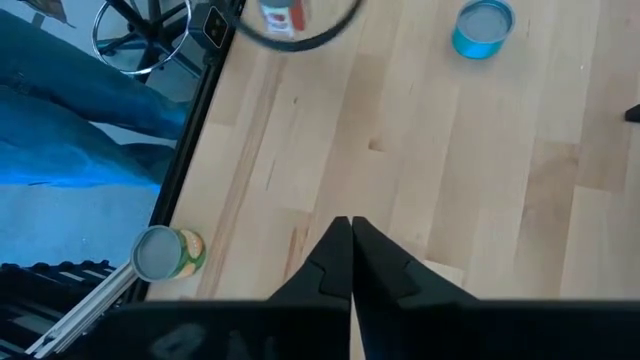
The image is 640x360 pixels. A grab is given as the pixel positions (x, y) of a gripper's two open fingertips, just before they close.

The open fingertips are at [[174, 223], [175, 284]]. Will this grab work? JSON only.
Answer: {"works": true}

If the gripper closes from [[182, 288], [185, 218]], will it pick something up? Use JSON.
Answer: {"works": true}

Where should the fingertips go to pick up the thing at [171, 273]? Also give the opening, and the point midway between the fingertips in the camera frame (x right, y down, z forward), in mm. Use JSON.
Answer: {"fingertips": [[169, 288], [174, 219]], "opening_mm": 84, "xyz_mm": [-183, 91, 400]}

